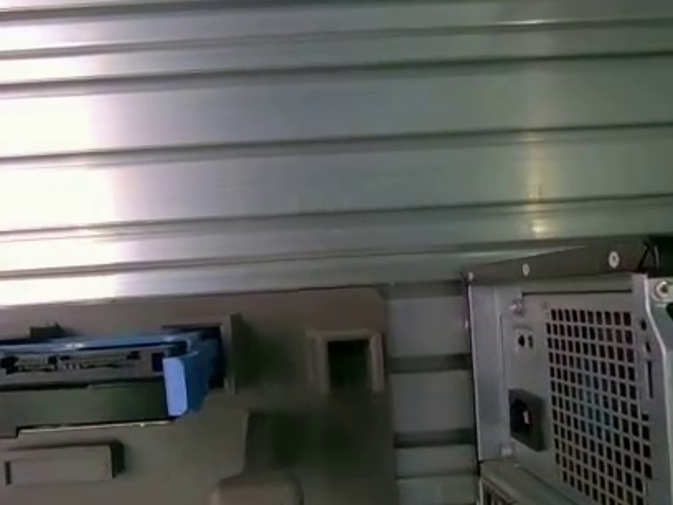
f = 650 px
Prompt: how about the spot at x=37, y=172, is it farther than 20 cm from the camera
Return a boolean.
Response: true

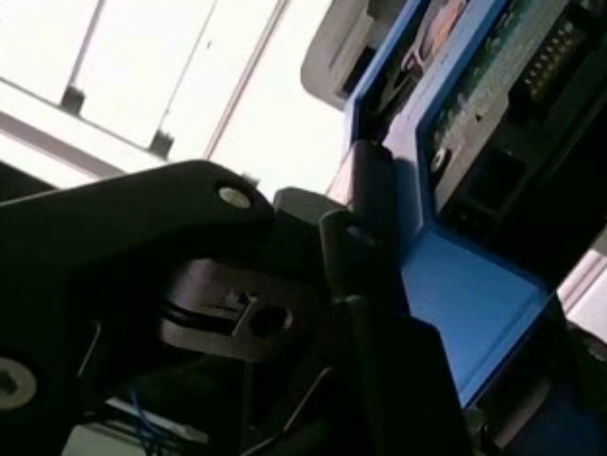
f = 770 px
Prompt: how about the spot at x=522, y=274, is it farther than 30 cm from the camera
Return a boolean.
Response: false

